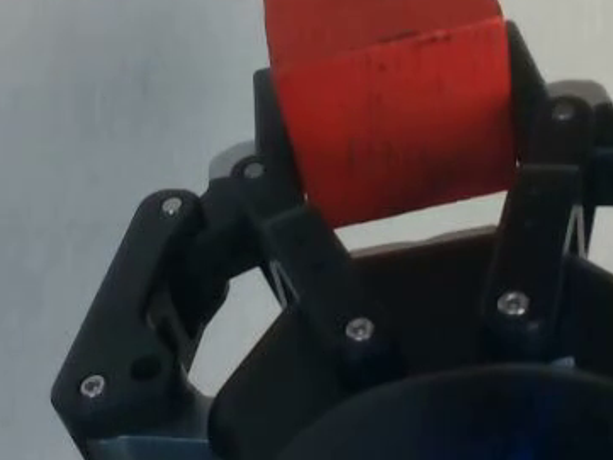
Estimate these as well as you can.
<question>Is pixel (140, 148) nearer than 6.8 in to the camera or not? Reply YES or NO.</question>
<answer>NO</answer>
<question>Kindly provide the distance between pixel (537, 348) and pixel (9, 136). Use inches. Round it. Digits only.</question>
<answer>12</answer>
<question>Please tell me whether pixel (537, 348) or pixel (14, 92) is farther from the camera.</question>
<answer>pixel (14, 92)</answer>
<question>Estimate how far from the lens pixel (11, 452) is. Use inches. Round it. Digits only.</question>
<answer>20</answer>
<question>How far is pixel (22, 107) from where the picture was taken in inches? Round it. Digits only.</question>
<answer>16</answer>
